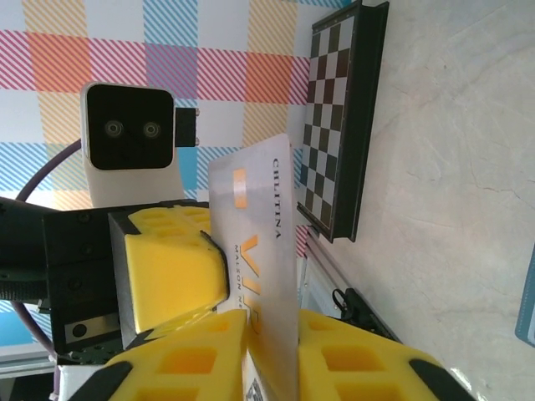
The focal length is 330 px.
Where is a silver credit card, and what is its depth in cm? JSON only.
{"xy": [252, 180], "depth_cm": 8.4}
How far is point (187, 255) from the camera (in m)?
0.11
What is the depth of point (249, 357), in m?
0.09
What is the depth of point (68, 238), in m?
0.15
